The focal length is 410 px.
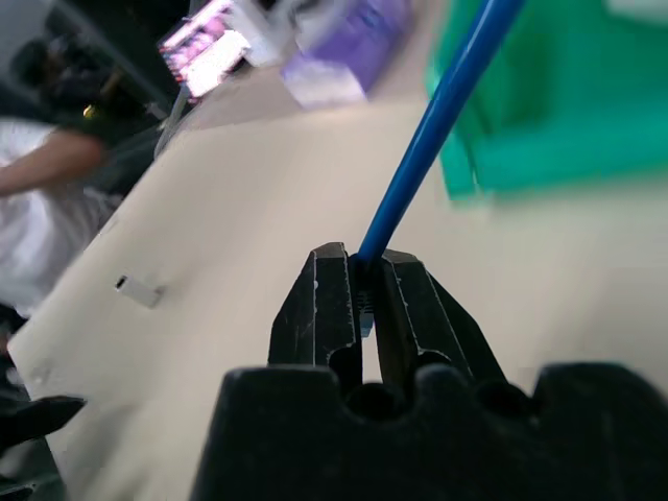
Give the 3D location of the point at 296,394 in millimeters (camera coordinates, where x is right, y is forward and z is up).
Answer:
(-4, 57, -20)

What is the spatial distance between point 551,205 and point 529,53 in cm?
11.4

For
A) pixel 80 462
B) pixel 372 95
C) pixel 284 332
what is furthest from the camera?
pixel 372 95

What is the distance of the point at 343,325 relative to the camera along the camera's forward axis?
6.8 centimetres

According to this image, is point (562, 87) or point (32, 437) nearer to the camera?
point (562, 87)

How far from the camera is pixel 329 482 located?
45 millimetres

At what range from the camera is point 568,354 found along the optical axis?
0.167m

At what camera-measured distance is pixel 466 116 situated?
214 mm

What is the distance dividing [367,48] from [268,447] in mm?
381

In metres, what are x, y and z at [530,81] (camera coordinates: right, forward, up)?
(0.128, 0.257, 0.106)

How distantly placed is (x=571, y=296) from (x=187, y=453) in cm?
23.7

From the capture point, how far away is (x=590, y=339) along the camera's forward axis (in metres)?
0.166

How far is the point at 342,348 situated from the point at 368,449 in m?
0.018

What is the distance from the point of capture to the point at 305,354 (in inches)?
2.53

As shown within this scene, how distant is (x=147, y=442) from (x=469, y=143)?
0.284 m

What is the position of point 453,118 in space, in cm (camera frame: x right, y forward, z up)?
(2.2, 7.2, 2.3)

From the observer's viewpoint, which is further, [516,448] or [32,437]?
[32,437]

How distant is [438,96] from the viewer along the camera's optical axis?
0.071 meters

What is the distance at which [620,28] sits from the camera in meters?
0.236

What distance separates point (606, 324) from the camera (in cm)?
16.6

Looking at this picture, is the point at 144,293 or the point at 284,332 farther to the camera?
the point at 144,293

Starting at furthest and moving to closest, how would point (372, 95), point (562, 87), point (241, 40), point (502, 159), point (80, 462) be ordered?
point (241, 40) > point (372, 95) > point (80, 462) > point (562, 87) > point (502, 159)
